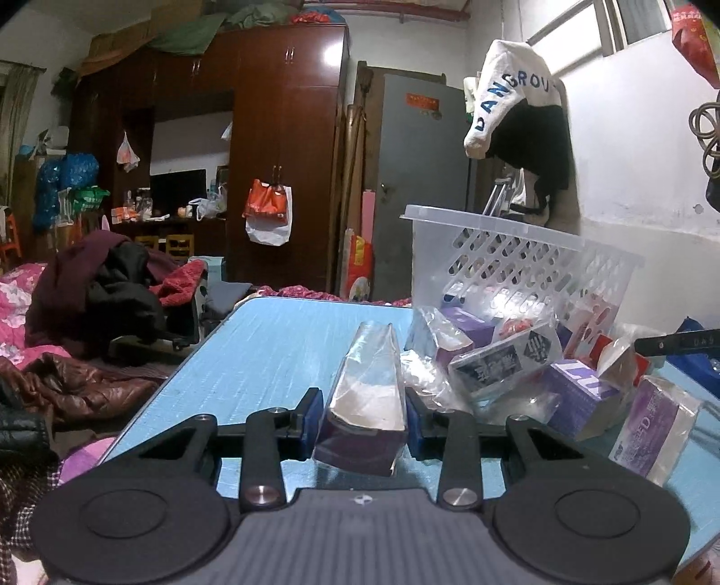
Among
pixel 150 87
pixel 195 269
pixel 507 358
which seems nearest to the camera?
pixel 507 358

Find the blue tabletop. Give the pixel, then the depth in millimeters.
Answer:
(269, 351), 281 millimeters

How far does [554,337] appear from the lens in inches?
7.51

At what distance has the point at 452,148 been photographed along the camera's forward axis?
237.8cm

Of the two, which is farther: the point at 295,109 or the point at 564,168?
the point at 295,109

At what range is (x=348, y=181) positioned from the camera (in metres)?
2.472

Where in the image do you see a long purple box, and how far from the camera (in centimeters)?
[366,396], 13.6 centimeters

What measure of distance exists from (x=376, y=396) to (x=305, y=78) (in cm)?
252.1

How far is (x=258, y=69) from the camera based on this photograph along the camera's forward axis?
1.873 meters

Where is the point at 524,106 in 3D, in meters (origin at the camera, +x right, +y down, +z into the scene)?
(0.655, -0.841, 1.008)

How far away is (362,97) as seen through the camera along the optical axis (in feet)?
7.867

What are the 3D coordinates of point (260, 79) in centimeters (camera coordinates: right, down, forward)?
(-72.1, -174.6, 190.4)

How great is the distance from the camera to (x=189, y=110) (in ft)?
7.248

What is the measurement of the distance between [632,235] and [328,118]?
78.94 inches

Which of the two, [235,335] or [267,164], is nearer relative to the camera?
[235,335]

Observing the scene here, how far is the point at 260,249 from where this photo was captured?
2.327 m

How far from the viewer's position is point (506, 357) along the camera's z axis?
187mm

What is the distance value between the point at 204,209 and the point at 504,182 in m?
2.093

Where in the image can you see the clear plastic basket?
(517, 256)

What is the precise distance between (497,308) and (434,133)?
253.5cm
